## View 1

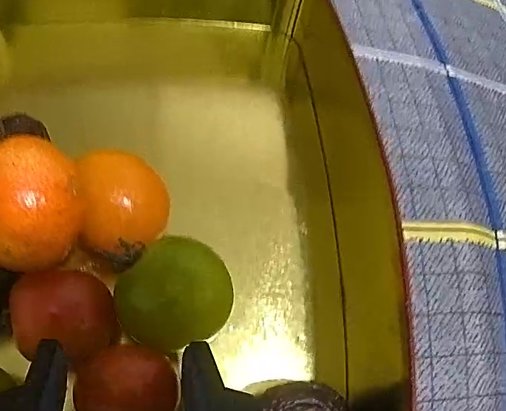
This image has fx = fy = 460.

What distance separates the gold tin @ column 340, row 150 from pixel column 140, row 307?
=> 3.9 inches
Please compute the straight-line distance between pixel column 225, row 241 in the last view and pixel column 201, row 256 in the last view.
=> 1.5 inches
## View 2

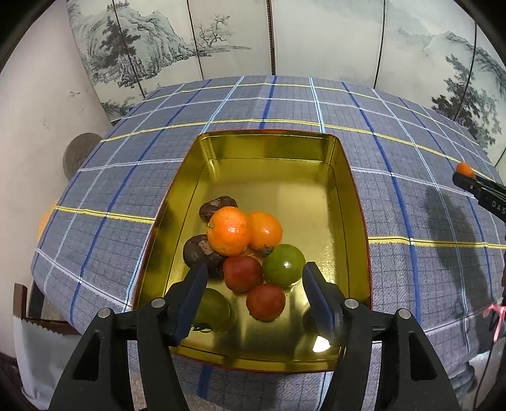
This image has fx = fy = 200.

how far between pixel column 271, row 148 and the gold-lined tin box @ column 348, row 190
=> 4.4 inches
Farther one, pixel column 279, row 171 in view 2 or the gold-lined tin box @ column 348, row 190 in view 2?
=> pixel column 279, row 171 in view 2
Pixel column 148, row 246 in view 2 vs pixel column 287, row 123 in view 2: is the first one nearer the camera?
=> yes
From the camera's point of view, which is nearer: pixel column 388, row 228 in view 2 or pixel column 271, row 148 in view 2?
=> pixel column 388, row 228 in view 2
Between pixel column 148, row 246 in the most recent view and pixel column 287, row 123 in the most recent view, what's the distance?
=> 11.4 inches
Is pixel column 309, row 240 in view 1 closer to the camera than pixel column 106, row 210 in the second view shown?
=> yes
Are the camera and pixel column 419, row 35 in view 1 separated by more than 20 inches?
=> no
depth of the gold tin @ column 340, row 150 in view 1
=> 7.0 inches
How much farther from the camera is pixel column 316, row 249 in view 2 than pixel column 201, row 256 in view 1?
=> 1.9 inches
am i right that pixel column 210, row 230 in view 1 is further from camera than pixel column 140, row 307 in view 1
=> yes
